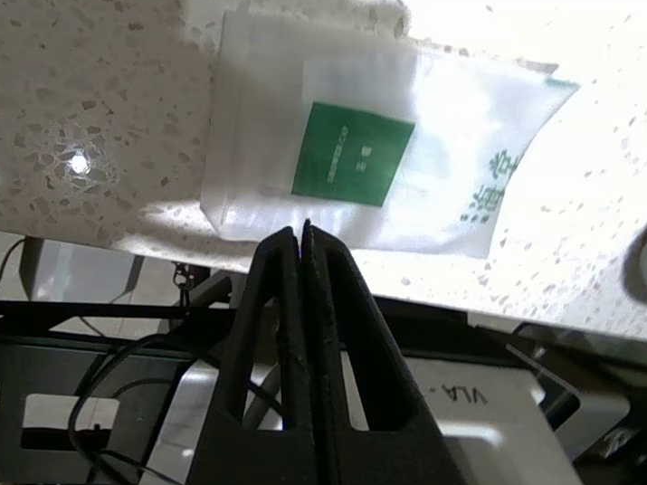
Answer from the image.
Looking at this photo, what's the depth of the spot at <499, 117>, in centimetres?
Somewhere near 16.6 cm.

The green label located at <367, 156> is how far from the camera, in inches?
It's 6.7 in away.

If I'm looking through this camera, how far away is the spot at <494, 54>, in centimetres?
Its depth is about 17.1 cm.

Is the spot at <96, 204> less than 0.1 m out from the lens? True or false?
False.

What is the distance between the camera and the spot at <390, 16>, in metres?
It's 0.156 m away.

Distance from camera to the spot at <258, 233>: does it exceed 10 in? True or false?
False.

